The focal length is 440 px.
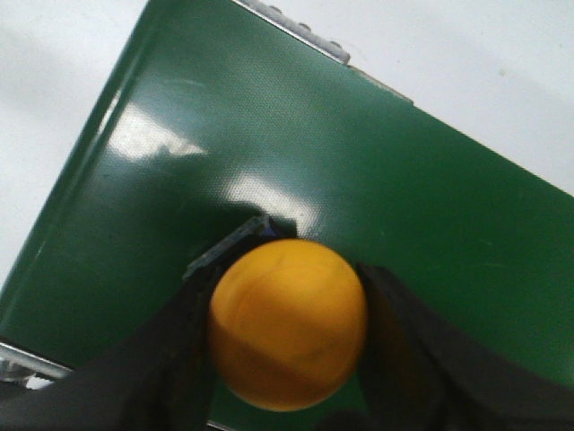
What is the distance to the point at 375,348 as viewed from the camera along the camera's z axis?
0.10 metres

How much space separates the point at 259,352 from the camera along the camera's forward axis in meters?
0.10

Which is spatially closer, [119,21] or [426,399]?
[426,399]

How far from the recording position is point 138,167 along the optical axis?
6.47 inches

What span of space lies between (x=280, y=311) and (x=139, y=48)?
115mm

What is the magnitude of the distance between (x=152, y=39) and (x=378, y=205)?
0.11 metres

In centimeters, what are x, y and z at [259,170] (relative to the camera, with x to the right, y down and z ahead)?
(-1.1, -1.0, 17.2)

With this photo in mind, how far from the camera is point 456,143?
0.18 metres

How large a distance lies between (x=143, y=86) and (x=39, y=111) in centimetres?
9.2

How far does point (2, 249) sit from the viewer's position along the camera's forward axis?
0.22 metres

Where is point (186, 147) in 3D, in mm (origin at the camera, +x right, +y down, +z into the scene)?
(-39, -18, 167)

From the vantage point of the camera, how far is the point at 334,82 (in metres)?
0.17

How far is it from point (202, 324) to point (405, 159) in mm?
115

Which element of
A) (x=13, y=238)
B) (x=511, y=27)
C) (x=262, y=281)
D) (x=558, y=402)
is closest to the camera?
(x=558, y=402)

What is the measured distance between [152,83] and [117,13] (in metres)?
0.09

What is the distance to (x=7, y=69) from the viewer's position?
0.22 metres

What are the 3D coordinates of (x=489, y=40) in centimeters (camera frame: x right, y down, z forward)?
(11.9, -9.1, 26.2)

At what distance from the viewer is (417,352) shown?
0.268ft

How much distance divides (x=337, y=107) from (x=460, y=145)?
0.06 metres

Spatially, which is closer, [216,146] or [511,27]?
[216,146]

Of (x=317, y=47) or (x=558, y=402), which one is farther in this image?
(x=317, y=47)

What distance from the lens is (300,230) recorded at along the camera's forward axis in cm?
17.6

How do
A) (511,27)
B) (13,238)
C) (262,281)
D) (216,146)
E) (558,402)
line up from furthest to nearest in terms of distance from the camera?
(511,27) > (13,238) > (216,146) > (262,281) > (558,402)
